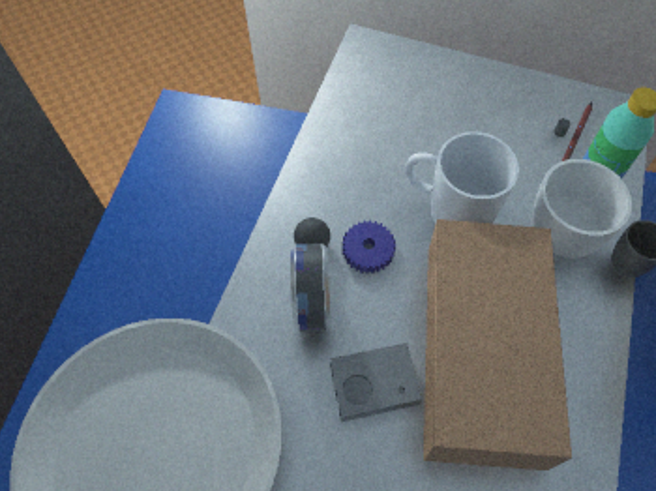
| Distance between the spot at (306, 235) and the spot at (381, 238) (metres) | 0.083 |
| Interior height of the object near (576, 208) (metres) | 0.062 |
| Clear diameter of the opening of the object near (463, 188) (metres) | 0.077 |
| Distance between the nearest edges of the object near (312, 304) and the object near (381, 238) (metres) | 0.025 |
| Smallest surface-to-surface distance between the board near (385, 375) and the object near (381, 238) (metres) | 0.087 |
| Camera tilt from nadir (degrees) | 27 |
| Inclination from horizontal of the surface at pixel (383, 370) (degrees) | 0 |
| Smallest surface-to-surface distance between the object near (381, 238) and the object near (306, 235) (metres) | 0.013 |
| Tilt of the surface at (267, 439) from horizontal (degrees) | 44 |
